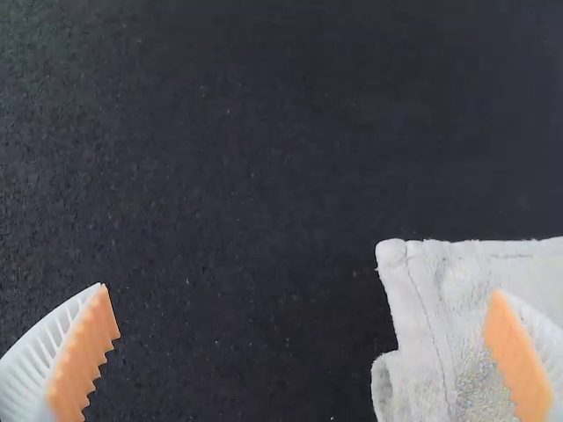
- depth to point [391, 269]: 207 millimeters
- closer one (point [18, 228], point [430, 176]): point [18, 228]
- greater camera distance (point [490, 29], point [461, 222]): point [490, 29]
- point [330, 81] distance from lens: 256 millimeters
